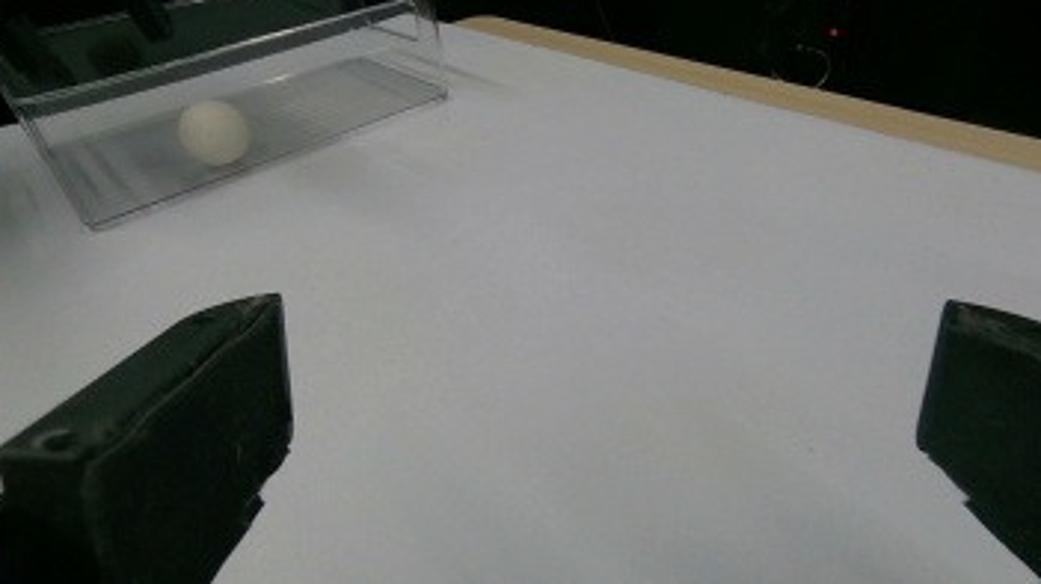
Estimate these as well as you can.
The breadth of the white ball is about 4cm.
